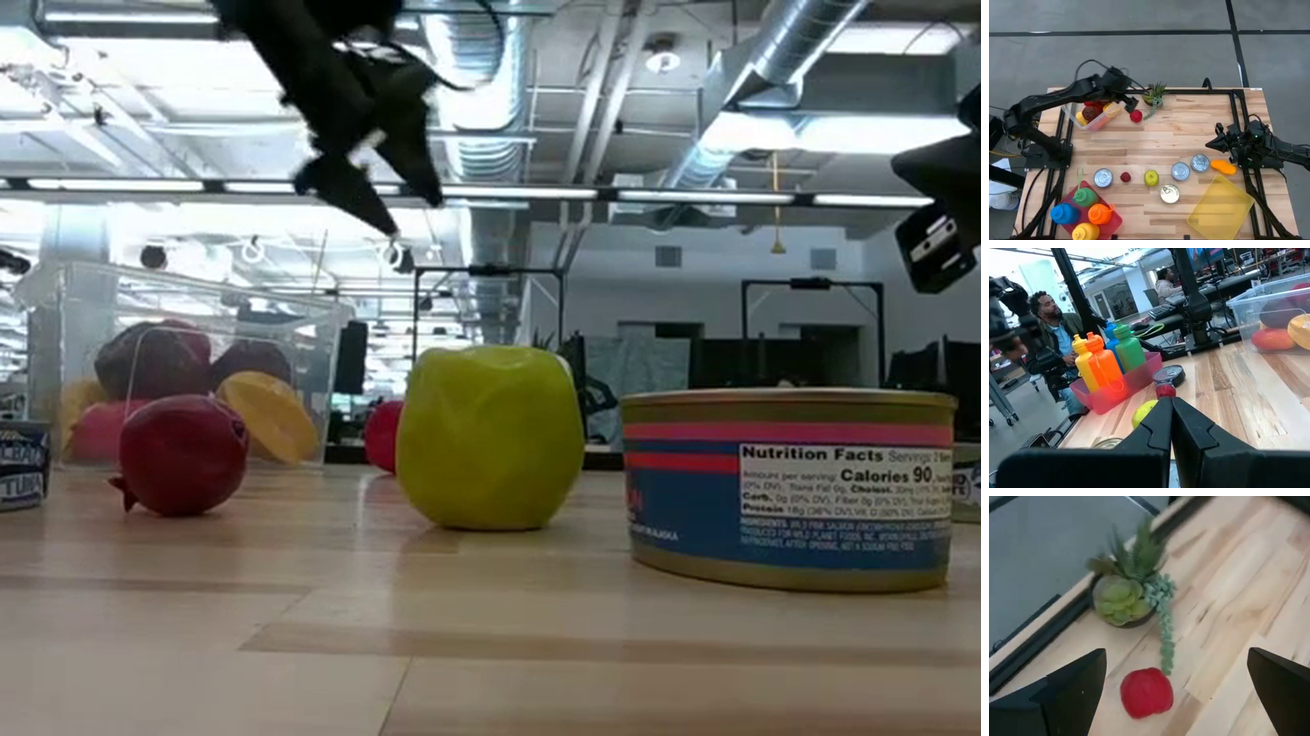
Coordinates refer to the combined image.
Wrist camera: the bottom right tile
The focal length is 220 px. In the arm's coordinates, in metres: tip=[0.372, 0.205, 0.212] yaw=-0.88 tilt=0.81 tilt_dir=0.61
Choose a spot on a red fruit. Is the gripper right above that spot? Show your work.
Red fruit: pixel (1145, 692)
Spot straight below the gripper: (1158, 694)
Error right in the picture ≈ -0.015 m
Error up in the picture ≈ 0.002 m
Picture right, in the arm's axes = (cos(yaw), sin(yaw)) = (cos(-0.88), sin(-0.88)) = (0.637, -0.771)
Picture up, in the arm's axes = (-sin(yaw), cos(yaw)) = (0.771, 0.637)
Move = error right × picture right + error up × picture up = -0.015 × (0.637, -0.771) + 0.002 × (0.771, 0.637) = (-0.008, 0.013) m
Target = tip + move = (0.372, 0.205) + (-0.008, 0.013) = (0.364, 0.218) m
Distance to move = √((-0.008)² + 0.013²) = 0.015 m
Lined up (within 0.02 m)? 0.015 < 0.02, so yes
